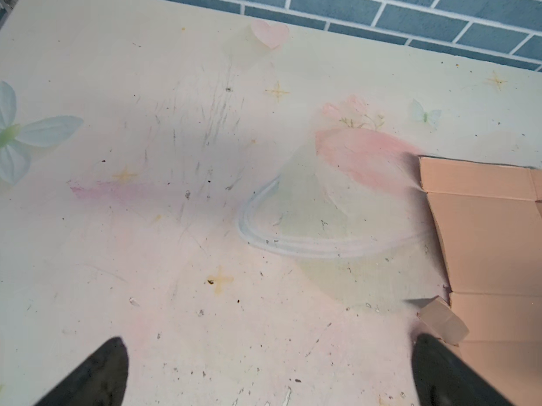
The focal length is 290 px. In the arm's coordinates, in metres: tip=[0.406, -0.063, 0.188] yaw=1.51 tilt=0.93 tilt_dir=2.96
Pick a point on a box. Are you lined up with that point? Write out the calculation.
Box: at (494, 238)
Where the gripper would land if lowered vertically: (230, 340)
Error right in the image ≈ 0.290 m
Error up in the image ≈ 0.091 m
Image right, in the arm's axes = (cos(yaw), sin(yaw)) = (cos(1.51), sin(1.51)) = (0.061, 0.998)
Image up, in the arm's axes = (-sin(yaw), cos(yaw)) = (-0.998, 0.061)
Move = error right × image right + error up × image up = 0.290 × (0.061, 0.998) + 0.091 × (-0.998, 0.061) = (-0.073, 0.295) m
Goal = tip + move = (0.406, -0.063) + (-0.073, 0.295) = (0.333, 0.232) m
Length of the move = √((-0.073)² + 0.295²) = 0.304 m
Lined up (within 0.02 m)? 0.304 ≥ 0.02, so no
